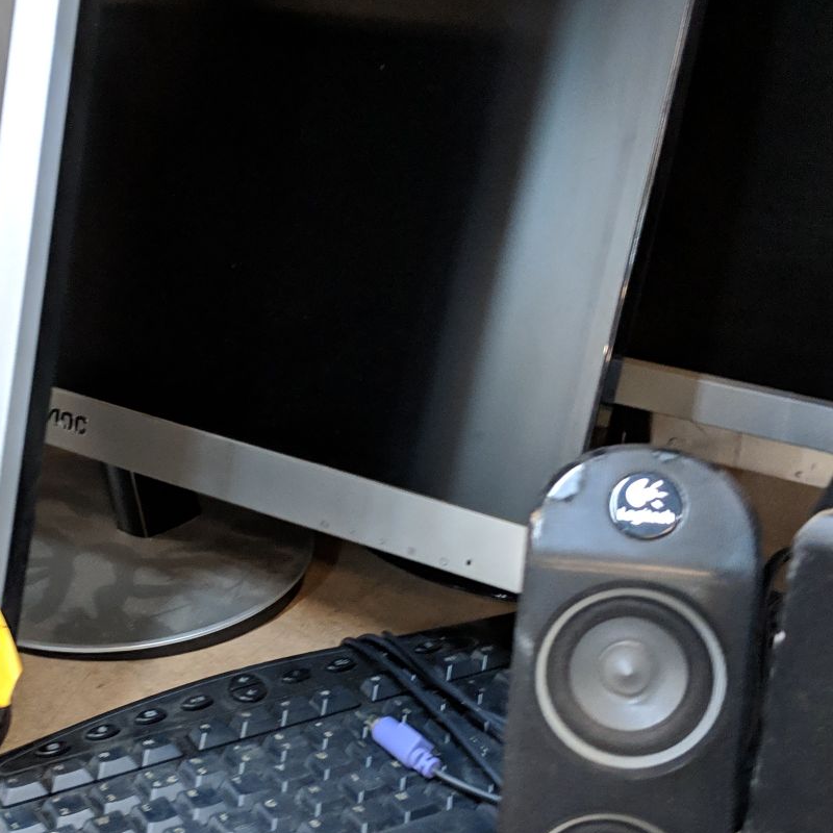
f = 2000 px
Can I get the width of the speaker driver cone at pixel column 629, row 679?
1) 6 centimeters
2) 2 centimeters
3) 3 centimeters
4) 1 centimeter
1

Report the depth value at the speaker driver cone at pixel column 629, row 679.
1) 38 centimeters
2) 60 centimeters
2

